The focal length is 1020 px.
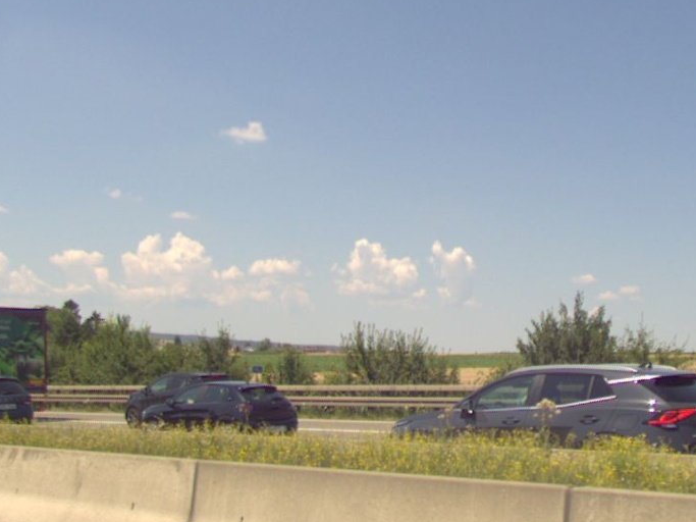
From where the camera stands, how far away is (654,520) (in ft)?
17.8

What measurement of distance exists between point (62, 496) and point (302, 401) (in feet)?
36.2

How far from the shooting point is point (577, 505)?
575 cm

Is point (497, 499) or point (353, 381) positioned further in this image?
point (353, 381)

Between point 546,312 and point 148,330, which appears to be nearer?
point 546,312

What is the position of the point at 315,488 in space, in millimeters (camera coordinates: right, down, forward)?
(-231, 1588, 7182)

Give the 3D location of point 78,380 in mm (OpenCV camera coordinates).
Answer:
(-13327, 5848, 50737)

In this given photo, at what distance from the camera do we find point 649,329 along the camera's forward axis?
30938 mm

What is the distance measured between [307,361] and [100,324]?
16037 millimetres

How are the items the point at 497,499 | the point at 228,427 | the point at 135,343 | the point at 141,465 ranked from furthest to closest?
1. the point at 135,343
2. the point at 228,427
3. the point at 141,465
4. the point at 497,499

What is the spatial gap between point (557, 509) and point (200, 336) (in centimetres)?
4123

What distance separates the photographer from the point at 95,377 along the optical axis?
1932 inches

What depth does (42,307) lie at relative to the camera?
36848mm

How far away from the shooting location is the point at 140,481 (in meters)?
8.61

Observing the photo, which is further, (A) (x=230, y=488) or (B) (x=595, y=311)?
(B) (x=595, y=311)

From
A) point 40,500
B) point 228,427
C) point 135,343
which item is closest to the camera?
point 40,500

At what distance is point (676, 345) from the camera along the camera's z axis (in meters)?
30.5

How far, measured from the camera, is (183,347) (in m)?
49.3

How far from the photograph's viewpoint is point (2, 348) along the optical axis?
35.5 meters

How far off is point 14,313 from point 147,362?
1345 centimetres

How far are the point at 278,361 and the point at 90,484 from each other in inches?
1295

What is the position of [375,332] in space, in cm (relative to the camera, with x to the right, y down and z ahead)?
(110, 274, 3927)

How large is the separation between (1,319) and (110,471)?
28.4 metres
